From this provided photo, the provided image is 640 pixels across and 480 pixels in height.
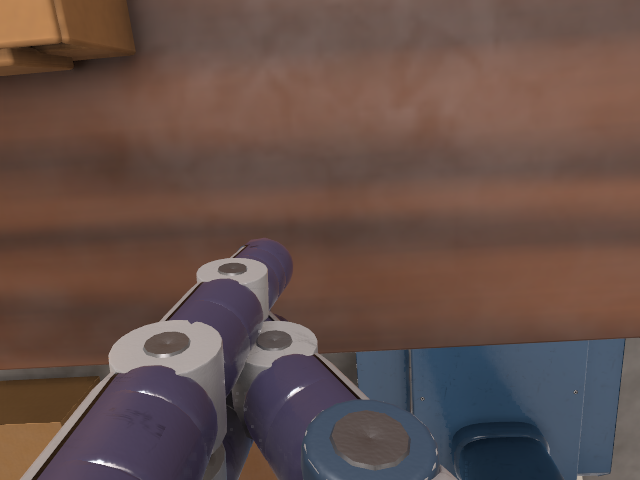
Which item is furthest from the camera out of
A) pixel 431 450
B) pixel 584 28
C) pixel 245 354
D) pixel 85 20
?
pixel 584 28

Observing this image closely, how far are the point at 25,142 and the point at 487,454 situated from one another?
2.790 ft

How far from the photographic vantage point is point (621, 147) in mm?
247

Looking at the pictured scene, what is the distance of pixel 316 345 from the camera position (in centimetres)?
9.8

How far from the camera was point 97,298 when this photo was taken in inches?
11.24

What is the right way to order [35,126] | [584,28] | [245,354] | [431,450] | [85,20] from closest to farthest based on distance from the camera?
1. [431,450]
2. [245,354]
3. [85,20]
4. [584,28]
5. [35,126]

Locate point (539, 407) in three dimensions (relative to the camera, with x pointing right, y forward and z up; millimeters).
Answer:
(412, 885, -314)

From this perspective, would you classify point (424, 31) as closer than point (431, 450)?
No

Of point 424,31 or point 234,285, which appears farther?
point 424,31

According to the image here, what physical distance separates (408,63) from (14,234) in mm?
242

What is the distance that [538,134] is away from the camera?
0.247 metres

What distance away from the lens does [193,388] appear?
0.226 feet

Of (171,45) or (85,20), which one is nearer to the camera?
(85,20)

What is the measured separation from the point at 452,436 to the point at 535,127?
809 mm

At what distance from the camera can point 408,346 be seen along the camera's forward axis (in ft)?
0.941

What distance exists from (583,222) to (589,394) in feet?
2.815

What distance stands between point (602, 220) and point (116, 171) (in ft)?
0.883

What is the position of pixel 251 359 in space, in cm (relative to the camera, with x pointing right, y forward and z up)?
(-1.3, 9.2, -2.3)

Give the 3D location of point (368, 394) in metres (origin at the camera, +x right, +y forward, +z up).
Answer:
(0.100, 0.970, -0.318)

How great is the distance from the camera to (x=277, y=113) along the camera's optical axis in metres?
0.249

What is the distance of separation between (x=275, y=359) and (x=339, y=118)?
7.06 inches

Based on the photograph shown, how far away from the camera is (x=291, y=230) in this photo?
268 millimetres

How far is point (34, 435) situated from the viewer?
106.4 cm
